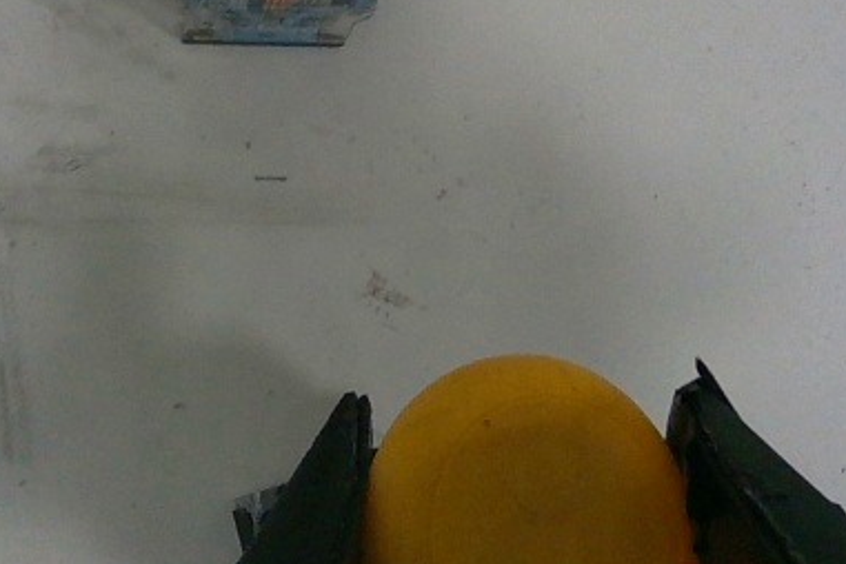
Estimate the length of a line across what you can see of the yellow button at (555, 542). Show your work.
Actual size ~ 3.1 cm
Endpoints: (365, 542), (691, 542)
Apparent size = 691 - 365 = 326 px
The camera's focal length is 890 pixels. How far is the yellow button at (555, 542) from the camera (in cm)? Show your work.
Distance = focal length * actual size / apparent size = 890 * 3.1 / 326 = 8.5 cm
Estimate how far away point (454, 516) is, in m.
0.08
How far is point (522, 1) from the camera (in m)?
0.20
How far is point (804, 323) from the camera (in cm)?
20.0
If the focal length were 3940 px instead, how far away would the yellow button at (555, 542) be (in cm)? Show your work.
Distance = focal length * actual size / apparent size = 3940 * 3.1 / 326 = 37.5 cm
